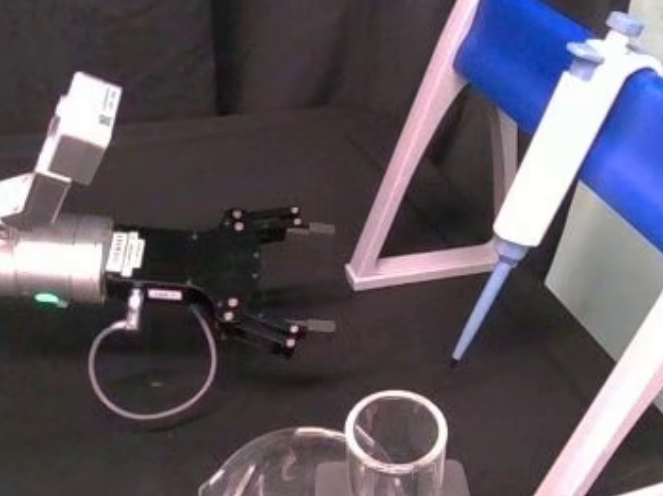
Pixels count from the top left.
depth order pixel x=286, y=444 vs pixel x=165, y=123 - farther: Pixel x=165, y=123
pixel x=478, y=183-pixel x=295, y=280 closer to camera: Pixel x=295, y=280
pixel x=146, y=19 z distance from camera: 80 centimeters
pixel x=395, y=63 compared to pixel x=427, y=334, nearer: Pixel x=427, y=334
